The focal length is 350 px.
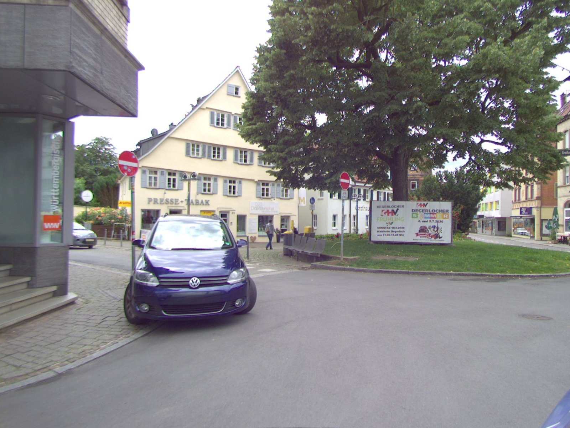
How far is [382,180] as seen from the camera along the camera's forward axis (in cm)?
2020

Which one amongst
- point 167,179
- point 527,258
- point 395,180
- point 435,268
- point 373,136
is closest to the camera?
point 435,268

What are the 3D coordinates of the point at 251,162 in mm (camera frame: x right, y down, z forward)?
(-2631, -4007, 28413)

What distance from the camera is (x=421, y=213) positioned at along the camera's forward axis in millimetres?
15241

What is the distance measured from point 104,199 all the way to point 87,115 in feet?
132

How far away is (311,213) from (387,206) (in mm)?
18369

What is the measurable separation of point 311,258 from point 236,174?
15773 millimetres

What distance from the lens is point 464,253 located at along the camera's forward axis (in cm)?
1191

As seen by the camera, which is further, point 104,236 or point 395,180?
point 104,236

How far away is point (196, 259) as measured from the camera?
16.9 feet

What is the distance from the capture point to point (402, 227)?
1543cm

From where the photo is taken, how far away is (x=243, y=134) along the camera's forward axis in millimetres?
18196

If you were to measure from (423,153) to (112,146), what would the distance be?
41.8 m

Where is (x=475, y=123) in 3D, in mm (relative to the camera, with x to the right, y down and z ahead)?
(6084, -2780, 11023)

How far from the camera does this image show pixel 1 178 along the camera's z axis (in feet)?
20.4

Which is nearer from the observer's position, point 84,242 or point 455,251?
point 455,251

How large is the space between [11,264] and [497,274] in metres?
10.7

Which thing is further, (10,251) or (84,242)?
(84,242)

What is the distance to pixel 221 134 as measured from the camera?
88.9ft

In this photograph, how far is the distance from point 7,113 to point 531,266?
12460mm

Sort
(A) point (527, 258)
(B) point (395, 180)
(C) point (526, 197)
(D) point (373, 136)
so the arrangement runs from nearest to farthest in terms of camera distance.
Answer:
(A) point (527, 258) < (D) point (373, 136) < (B) point (395, 180) < (C) point (526, 197)

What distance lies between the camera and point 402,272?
997cm

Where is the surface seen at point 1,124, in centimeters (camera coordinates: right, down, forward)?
(-484, -148, 625)
